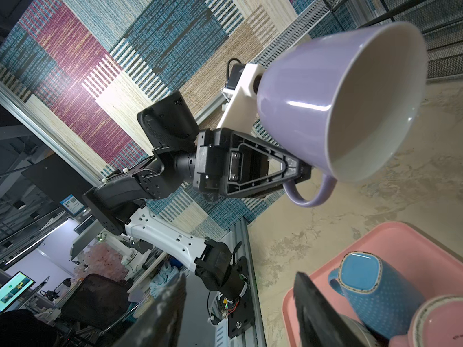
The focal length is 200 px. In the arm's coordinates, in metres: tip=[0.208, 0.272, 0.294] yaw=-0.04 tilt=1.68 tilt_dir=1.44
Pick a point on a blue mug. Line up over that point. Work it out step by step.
Blue mug: at (385, 300)
Where the gripper would land: below the picture
Offset right in the picture ≈ 0.049 m
Offset up in the picture ≈ 0.085 m
Picture right, in the arm's axes = (cos(yaw), sin(yaw)) = (cos(-0.04), sin(-0.04)) = (0.999, -0.040)
Picture up, in the arm's axes = (-sin(yaw), cos(yaw)) = (0.040, 0.999)
Move = offset right * picture right + offset up * picture up = 0.049 * (0.999, -0.040) + 0.085 * (0.040, 0.999) = (0.052, 0.083) m
Goal = tip + move = (0.208, 0.272) + (0.052, 0.083) = (0.260, 0.355) m
Distance to move = sqrt(0.052^2 + 0.083^2) = 0.098 m
Lined up to begin with (within 0.02 m)? 0.098 >= 0.02, so no
